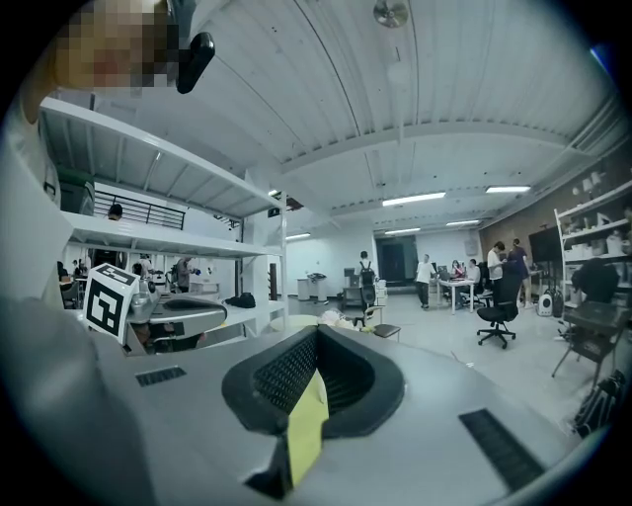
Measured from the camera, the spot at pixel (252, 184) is 1.7 m away.
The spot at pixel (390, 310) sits 3.7 m from the camera.
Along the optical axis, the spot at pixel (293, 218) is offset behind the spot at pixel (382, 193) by 1.5 m.
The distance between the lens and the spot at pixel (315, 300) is 4.7 m.
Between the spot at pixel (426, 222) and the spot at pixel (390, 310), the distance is 3.1 m.
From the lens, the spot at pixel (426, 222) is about 4.2 m away.
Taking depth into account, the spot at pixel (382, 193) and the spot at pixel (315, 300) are 3.7 m apart.
